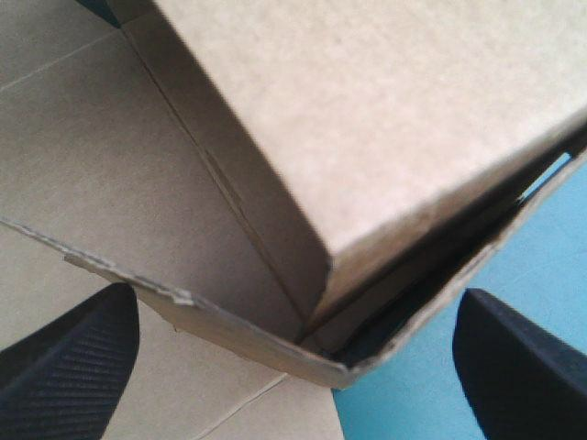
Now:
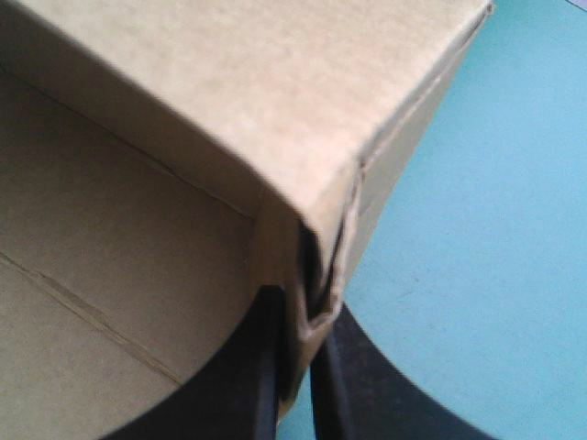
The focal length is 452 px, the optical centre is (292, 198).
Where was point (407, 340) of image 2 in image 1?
[561, 283]
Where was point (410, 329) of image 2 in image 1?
[565, 273]
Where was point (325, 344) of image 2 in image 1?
on the gripper
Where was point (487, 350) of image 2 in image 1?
out of view
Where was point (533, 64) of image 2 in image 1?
out of view
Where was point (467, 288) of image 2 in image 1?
out of view
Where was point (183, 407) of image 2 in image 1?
on the gripper
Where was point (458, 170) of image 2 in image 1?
out of view
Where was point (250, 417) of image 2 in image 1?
on the gripper
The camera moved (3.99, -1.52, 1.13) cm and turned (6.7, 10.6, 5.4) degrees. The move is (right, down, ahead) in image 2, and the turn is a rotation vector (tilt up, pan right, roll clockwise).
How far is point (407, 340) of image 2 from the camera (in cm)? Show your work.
Same point in image 1: (561, 283)
Lens distortion: small
Without the rotation = (561, 283) rotated by (-6.7, -10.6, -5.4) degrees = (471, 309)
Disparity in x = 471 - 407 = 64 px
Pixels from centre = 471 - 292 = 179 px
Depth = (focal length * move right - pixels from centre * move ahead) / disparity = (452 * 3.99 - 179 * 1.13) / 64 = (1803.48 - 202.27) / 64 = 1601.21 / 64 = 25.0 cm
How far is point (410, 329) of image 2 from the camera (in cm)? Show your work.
Same point in image 1: (565, 273)
Lens distortion: small
Without the rotation = (565, 273) rotated by (-6.7, -10.6, -5.4) degrees = (473, 299)
Disparity in x = 473 - 410 = 63 px
Pixels from centre = 473 - 292 = 181 px
Depth = (focal length * move right - pixels from centre * move ahead) / disparity = (452 * 3.99 - 181 * 1.13) / 63 = (1803.48 - 204.53) / 63 = 1598.95 / 63 = 25.4 cm
